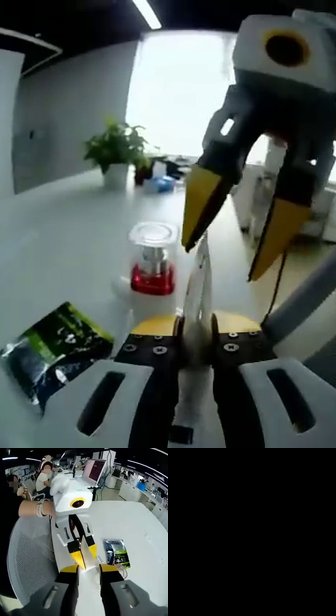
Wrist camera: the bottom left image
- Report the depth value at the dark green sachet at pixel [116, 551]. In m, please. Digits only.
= 0.314
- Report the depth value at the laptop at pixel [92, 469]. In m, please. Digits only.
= 0.470
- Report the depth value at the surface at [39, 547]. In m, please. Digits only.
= 0.263
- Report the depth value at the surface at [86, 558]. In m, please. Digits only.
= 0.140
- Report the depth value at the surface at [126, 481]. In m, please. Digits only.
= 2.062
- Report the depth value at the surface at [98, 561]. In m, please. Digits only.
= 0.265
